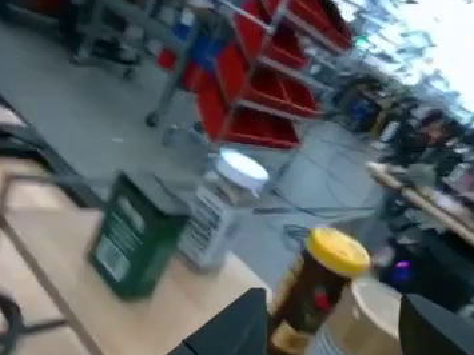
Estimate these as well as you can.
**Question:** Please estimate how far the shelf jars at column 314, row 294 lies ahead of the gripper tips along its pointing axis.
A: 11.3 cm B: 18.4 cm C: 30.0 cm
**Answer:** B

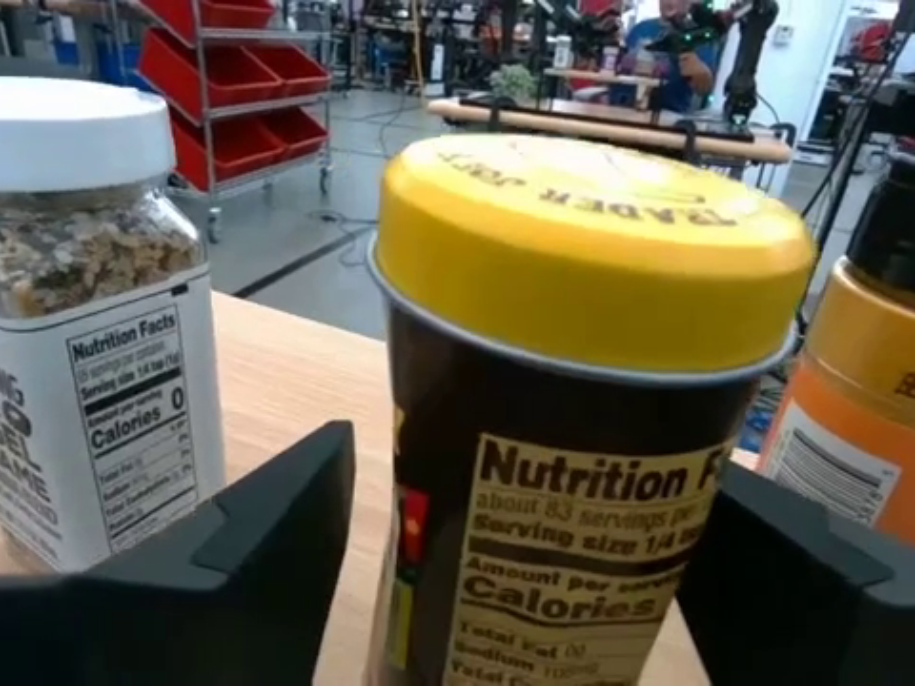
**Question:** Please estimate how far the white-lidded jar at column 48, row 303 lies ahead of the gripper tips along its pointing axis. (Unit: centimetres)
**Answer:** 1.0 cm.

